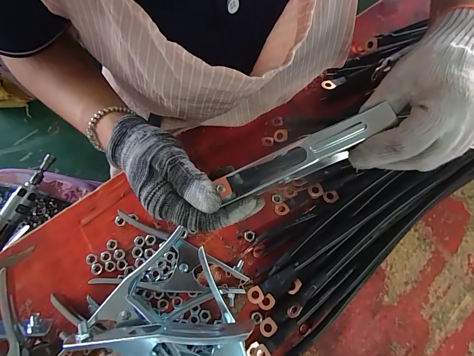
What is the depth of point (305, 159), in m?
0.223
